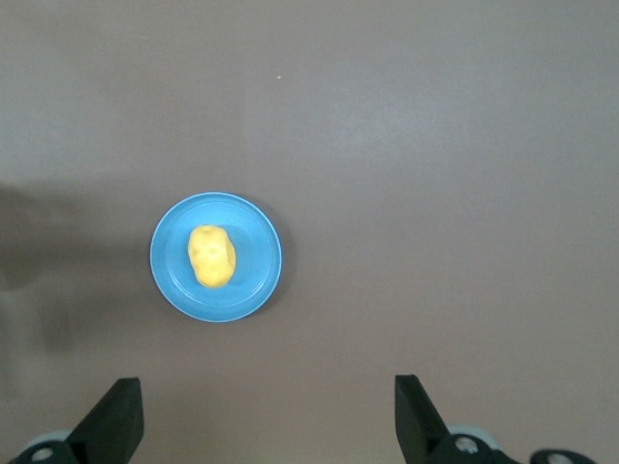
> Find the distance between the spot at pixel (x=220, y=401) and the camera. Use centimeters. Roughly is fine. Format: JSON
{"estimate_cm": 69}
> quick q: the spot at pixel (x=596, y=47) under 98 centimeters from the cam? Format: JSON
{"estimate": true}
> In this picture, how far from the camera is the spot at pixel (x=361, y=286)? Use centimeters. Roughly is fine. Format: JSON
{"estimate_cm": 67}
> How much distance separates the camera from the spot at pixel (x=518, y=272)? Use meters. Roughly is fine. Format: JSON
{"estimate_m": 0.66}
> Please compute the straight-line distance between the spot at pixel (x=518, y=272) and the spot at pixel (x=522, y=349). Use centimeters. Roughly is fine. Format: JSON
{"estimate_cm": 12}
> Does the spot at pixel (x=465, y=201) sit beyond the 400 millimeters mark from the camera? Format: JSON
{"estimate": true}
